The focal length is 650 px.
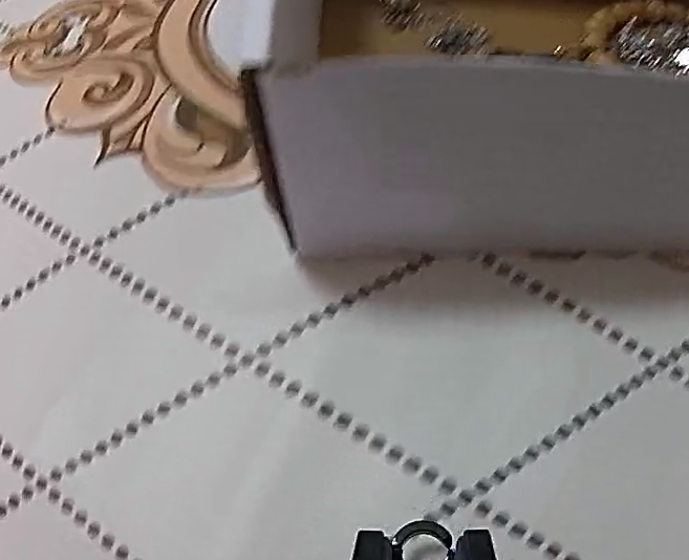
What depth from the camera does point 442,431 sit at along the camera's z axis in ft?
0.491

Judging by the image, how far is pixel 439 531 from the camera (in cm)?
13.8

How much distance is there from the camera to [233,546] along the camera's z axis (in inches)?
5.49

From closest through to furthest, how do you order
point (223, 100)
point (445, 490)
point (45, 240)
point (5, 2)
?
point (445, 490) < point (45, 240) < point (223, 100) < point (5, 2)

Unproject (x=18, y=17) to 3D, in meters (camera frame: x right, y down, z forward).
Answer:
(-0.148, -0.123, 0.248)

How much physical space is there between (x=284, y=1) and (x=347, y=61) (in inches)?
1.41

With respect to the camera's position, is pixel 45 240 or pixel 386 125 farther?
pixel 45 240

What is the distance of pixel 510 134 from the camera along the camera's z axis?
0.126 metres

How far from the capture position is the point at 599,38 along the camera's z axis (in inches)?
8.03

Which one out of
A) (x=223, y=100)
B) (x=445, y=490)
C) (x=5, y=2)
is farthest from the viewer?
(x=5, y=2)

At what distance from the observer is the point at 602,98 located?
0.375 feet

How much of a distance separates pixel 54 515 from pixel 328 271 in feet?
0.318

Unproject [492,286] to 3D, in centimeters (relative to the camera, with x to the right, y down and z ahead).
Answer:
(3.9, 0.1, 16.7)

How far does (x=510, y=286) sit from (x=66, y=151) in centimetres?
15.0

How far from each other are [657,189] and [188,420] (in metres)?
0.128

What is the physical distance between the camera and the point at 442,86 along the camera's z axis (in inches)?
4.50

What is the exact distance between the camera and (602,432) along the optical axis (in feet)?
0.480

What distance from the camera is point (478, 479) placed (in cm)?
14.3

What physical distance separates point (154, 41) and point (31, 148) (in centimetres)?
6.1

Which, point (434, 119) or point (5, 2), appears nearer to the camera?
point (434, 119)

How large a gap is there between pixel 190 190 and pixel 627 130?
0.123m

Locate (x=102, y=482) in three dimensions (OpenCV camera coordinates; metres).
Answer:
(-0.062, 0.049, 0.148)

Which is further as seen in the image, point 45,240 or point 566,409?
point 45,240
